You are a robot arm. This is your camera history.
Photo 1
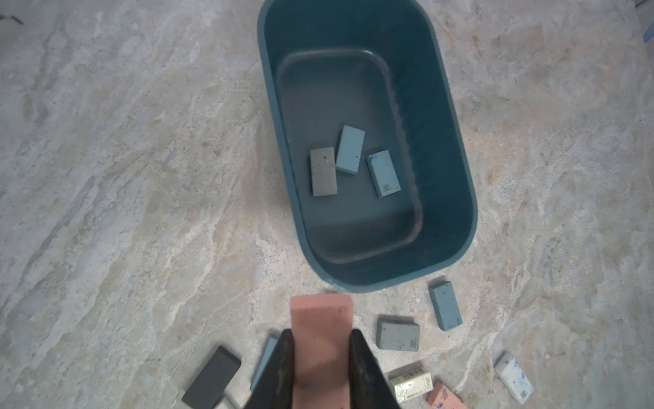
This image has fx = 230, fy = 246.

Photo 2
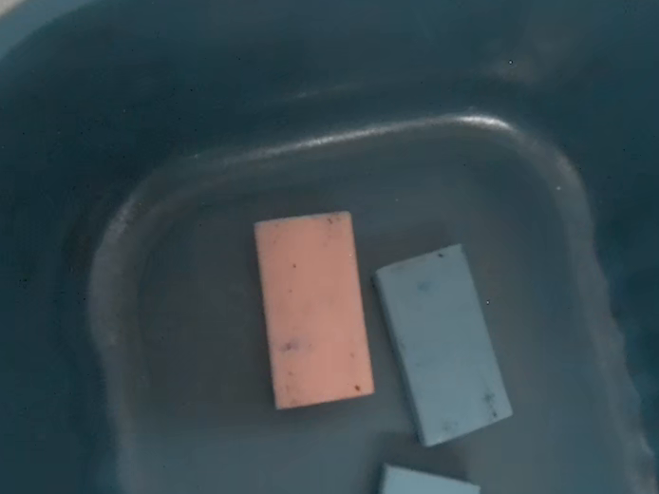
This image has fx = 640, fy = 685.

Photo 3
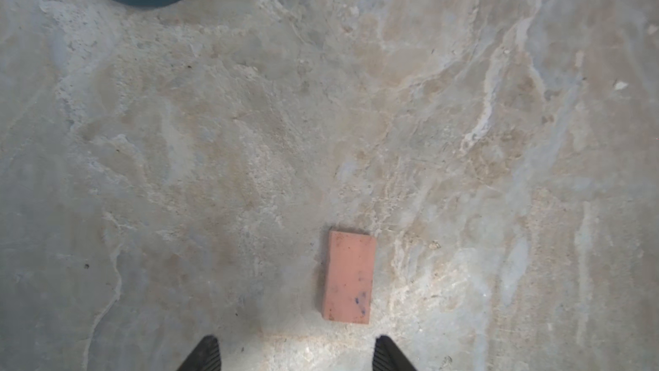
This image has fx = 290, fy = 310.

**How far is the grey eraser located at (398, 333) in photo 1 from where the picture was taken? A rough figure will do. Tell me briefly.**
Somewhere near 0.23 meters.

